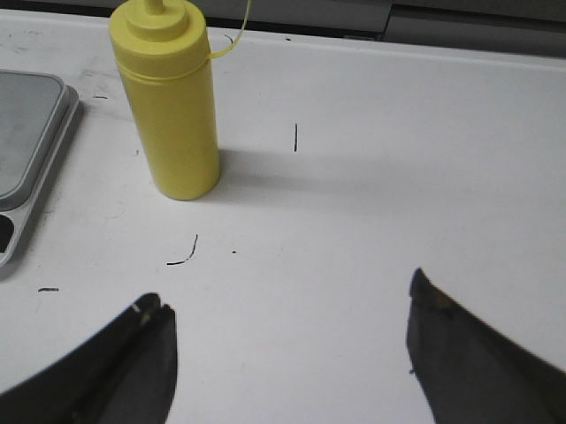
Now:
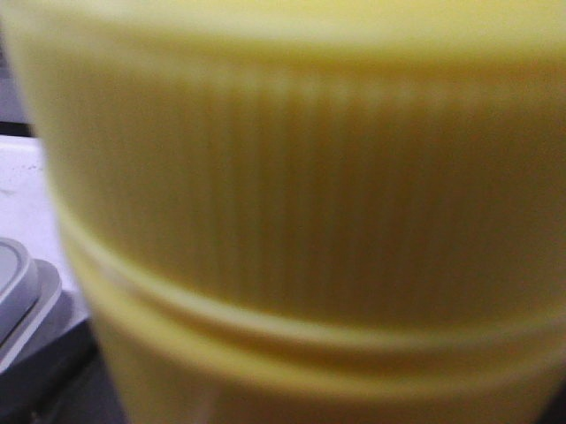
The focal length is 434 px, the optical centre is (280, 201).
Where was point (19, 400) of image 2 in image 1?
on the gripper
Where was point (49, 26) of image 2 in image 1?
out of view
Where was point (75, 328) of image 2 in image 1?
on the gripper
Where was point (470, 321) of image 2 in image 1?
on the gripper
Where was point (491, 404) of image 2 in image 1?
on the gripper
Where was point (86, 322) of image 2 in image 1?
on the gripper
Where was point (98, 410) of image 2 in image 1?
on the gripper
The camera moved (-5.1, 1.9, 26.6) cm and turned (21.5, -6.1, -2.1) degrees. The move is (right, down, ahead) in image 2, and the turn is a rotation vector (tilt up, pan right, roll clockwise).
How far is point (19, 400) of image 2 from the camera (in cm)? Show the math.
Match in image 1: it moves with the camera, so can't triangulate
Depth by eye ≈ 6.8 cm
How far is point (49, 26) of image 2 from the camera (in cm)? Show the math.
Match in image 1: out of view, so can't triangulate
Depth by eye ≈ 12.0 cm
